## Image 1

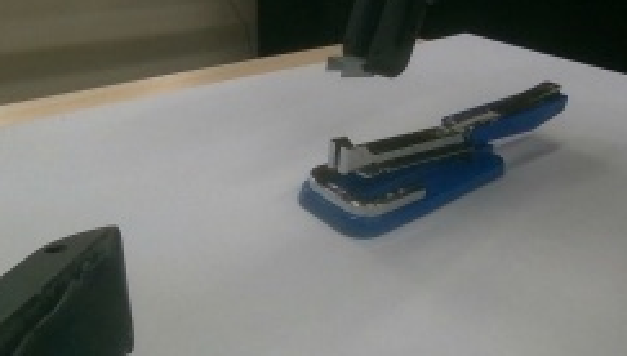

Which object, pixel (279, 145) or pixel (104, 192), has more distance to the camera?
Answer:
Of pixel (279, 145) and pixel (104, 192), the one farther from the camera is pixel (279, 145).
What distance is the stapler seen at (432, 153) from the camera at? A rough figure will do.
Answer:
The stapler seen at (432, 153) sits 0.32 meters from the camera.
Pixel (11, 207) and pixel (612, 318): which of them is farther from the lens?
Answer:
Between pixel (612, 318) and pixel (11, 207), the one that lies farther from the camera is pixel (11, 207).
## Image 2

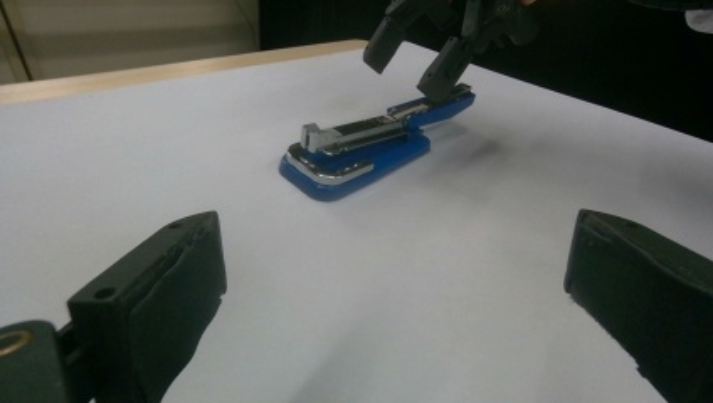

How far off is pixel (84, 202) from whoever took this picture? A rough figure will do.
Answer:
The estimated depth of pixel (84, 202) from the camera is 0.22 meters.
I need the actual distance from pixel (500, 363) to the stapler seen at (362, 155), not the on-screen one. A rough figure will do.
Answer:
Measured in 3D, the distance from pixel (500, 363) to the stapler seen at (362, 155) is 0.16 meters.
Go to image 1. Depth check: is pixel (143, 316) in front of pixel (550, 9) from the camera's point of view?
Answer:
yes
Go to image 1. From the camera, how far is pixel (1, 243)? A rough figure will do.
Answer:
Pixel (1, 243) sits 0.27 meters from the camera.
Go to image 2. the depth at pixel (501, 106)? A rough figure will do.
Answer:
From the look of it, pixel (501, 106) is 0.46 meters from the camera.
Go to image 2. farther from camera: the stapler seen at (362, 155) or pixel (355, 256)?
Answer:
Between the stapler seen at (362, 155) and pixel (355, 256), the greater distance from the camera belongs to the stapler seen at (362, 155).
